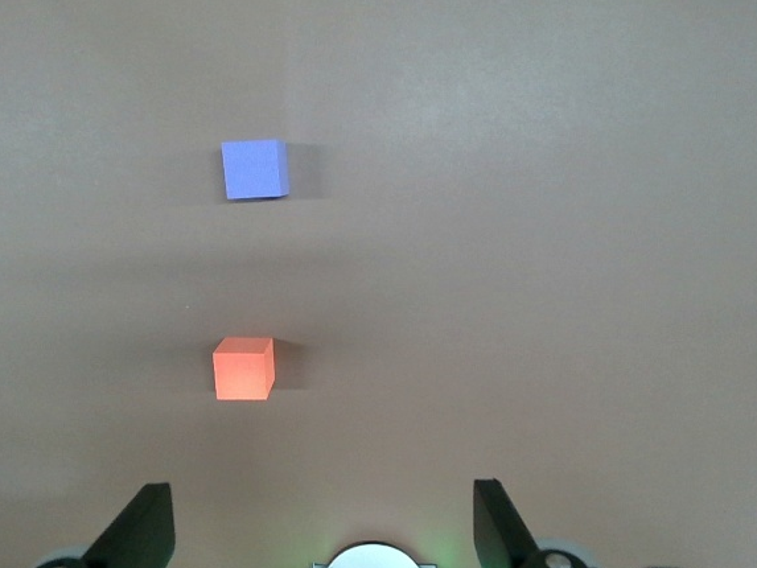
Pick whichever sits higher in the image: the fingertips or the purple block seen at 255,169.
The purple block seen at 255,169.
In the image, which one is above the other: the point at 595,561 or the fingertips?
The fingertips.
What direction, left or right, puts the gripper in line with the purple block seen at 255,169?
Left.
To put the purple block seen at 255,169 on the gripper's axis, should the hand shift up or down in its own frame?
Up.
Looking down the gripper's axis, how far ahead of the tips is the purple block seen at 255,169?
Around 16.0 in.
